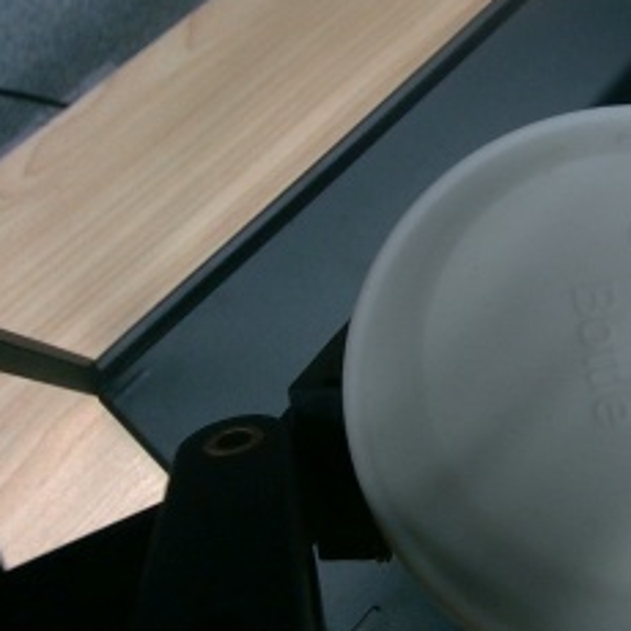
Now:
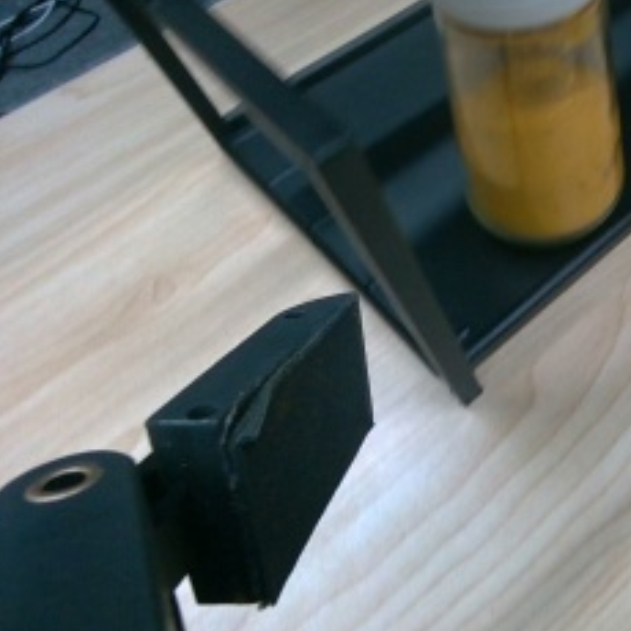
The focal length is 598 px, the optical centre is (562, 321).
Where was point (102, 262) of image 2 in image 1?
out of view
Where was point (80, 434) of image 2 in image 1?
out of view
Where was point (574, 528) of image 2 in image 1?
out of view
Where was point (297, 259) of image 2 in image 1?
hidden
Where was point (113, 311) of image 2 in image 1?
out of view
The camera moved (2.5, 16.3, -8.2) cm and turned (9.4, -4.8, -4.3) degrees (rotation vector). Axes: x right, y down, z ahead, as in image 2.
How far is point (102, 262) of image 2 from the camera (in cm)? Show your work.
In image 1: out of view, so can't triangulate
Depth by eye ~ 30.3 cm
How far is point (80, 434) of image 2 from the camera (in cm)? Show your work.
In image 1: out of view, so can't triangulate
Depth by eye ~ 25.1 cm
